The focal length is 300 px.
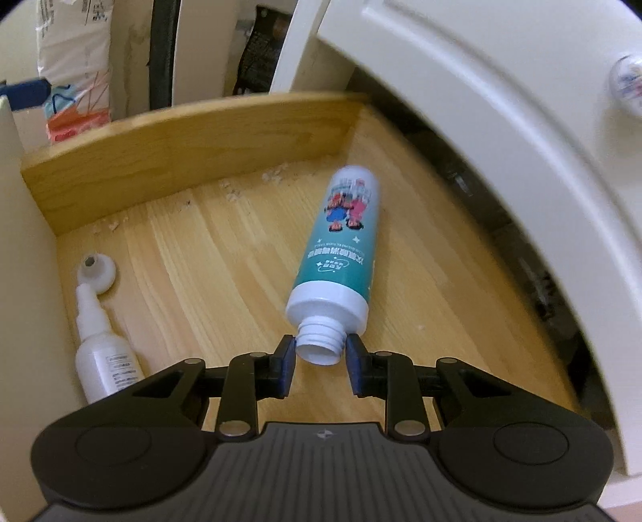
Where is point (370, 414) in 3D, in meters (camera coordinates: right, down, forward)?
(0.037, 0.104, 0.201)

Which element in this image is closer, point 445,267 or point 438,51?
point 438,51

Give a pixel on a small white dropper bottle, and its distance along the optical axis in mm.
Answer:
(102, 357), 125 mm

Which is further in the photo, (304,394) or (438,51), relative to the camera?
(304,394)

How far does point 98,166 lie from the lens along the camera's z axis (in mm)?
157

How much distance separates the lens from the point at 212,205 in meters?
0.24

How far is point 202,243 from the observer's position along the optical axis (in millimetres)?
218

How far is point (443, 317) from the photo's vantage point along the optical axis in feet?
0.81

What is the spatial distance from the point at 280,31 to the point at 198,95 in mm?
171

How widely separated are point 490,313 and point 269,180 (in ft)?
0.81

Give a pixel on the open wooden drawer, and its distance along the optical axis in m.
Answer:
[193,257], 0.210 m

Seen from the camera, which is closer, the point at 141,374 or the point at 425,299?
the point at 141,374

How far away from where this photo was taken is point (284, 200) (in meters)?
0.26

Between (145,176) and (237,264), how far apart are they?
4.11 inches

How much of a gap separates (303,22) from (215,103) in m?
0.10

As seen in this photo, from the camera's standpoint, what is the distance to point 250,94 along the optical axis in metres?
0.48

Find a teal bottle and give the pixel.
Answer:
[341,257]

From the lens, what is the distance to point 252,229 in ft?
0.79

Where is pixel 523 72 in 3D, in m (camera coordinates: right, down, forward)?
(0.095, -0.093, 0.090)

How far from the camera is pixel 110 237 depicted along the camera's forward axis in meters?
0.19
